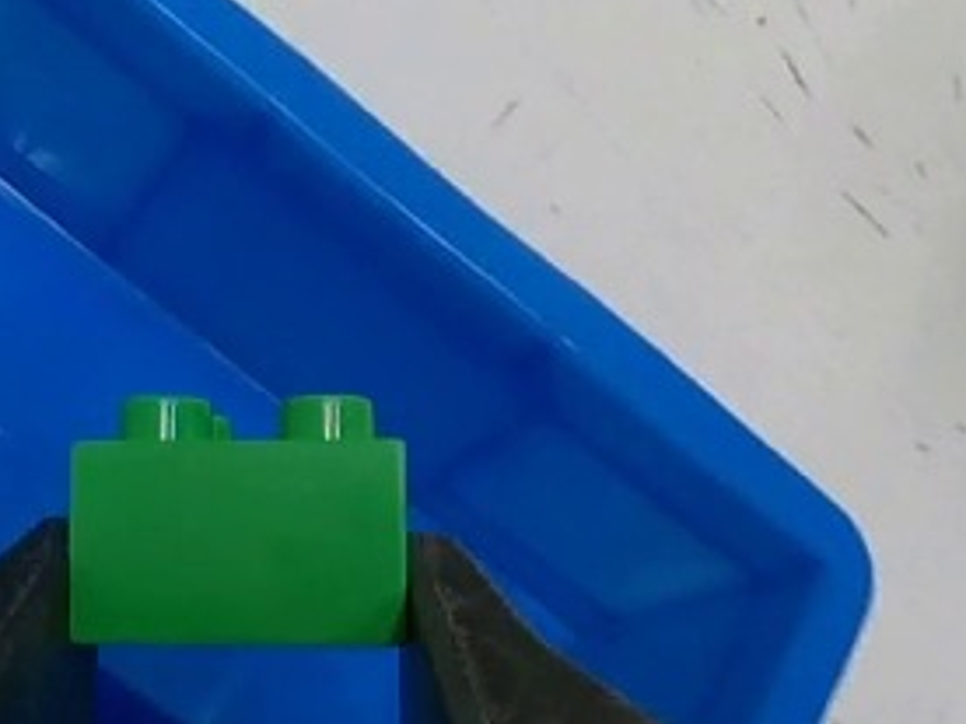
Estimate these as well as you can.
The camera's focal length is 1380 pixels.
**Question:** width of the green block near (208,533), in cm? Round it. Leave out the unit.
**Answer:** 2

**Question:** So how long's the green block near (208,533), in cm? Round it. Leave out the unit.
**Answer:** 3

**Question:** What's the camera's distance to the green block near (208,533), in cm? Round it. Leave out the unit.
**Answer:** 13

